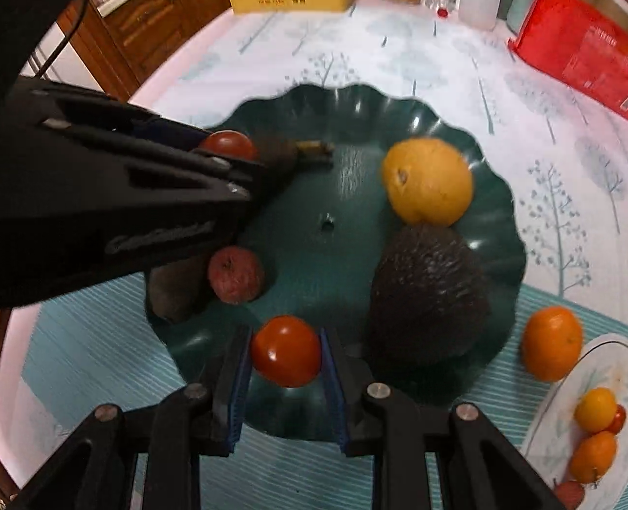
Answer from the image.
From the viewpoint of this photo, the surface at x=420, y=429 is 64mm away.
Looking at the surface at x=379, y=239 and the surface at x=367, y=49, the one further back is the surface at x=367, y=49.
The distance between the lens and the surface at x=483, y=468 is 48mm.
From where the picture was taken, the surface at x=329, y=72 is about 256mm away.
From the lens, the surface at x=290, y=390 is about 143mm away.
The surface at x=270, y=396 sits 139mm from the camera.
